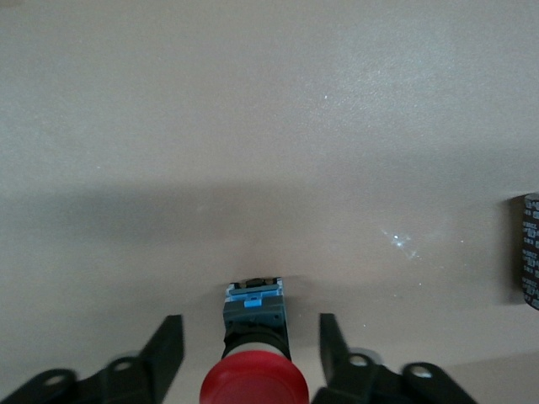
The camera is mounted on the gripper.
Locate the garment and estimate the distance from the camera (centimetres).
no garment in view

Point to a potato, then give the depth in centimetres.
no potato in view

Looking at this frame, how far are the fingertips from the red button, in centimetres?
5.6

